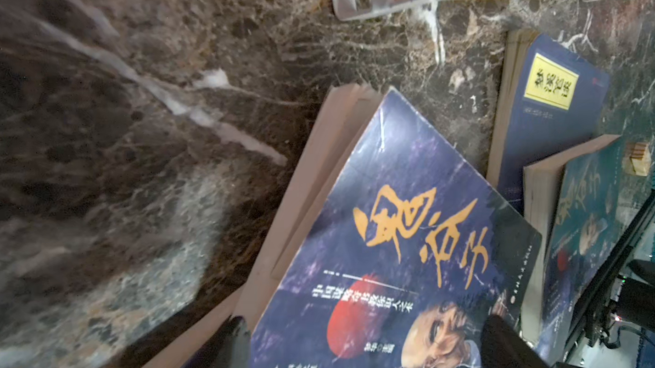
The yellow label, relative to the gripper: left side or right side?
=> Right.
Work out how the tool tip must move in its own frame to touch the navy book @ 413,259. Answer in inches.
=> 1.1 in right / 1.0 in down / 2.2 in forward.
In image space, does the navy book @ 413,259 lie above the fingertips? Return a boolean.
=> True.
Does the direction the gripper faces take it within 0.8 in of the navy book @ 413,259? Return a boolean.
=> False
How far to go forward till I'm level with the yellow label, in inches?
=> 7.6 in.
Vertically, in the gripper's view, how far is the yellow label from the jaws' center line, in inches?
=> 0.8 in up.
